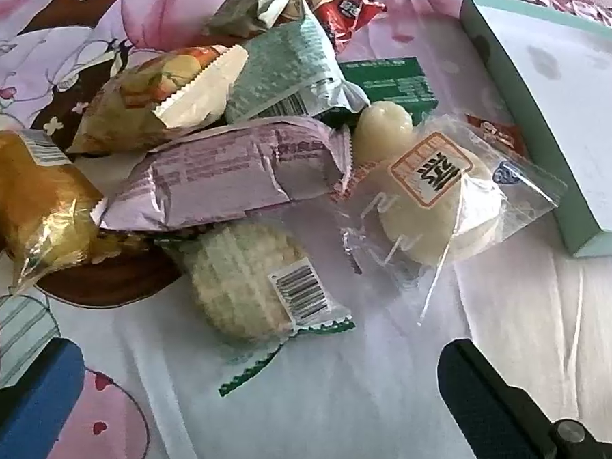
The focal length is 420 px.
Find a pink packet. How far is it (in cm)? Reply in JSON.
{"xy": [224, 173], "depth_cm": 16.1}
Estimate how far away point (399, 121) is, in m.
0.197
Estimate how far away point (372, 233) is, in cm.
17.9
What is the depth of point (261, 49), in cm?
20.1
